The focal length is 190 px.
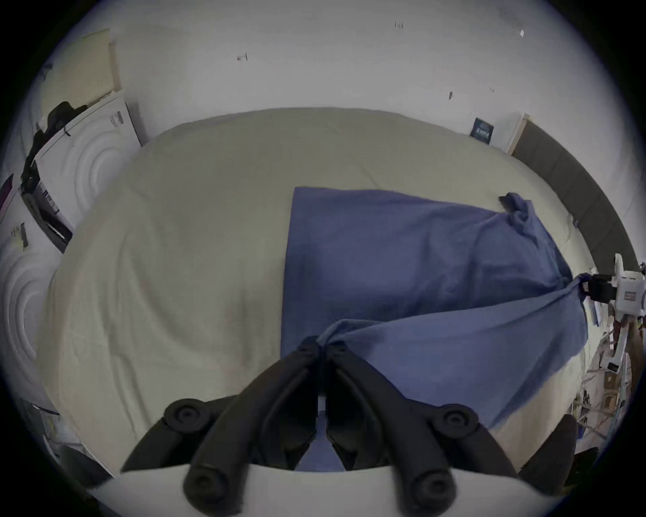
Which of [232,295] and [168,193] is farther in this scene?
[168,193]

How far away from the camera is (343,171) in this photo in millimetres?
338

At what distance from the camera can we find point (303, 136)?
45.1cm

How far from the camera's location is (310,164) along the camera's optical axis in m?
0.347

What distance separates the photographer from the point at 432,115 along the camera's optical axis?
67.7 centimetres

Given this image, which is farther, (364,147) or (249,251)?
(364,147)

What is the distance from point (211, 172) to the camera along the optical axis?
0.323 m

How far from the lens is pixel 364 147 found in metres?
0.425

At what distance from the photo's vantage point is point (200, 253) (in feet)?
0.699

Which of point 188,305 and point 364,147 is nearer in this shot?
point 188,305

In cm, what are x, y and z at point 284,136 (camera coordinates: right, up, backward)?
(-10.6, 33.9, -44.9)

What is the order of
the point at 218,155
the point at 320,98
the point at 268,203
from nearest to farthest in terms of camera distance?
the point at 268,203, the point at 218,155, the point at 320,98

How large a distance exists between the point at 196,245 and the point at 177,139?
0.650m

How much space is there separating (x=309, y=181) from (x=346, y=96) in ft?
2.243

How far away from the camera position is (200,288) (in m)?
0.188

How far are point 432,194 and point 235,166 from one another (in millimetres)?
402

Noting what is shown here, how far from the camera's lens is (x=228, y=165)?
0.341m

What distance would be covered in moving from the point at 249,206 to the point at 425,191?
323 mm

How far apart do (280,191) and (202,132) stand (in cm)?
57.8

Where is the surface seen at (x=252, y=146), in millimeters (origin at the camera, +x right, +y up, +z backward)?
(-176, 281, -402)

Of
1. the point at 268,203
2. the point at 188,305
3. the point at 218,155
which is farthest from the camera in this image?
the point at 218,155

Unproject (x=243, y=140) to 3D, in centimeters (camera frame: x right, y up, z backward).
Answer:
(-22.0, 32.4, -42.8)

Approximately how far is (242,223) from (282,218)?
5.7 centimetres
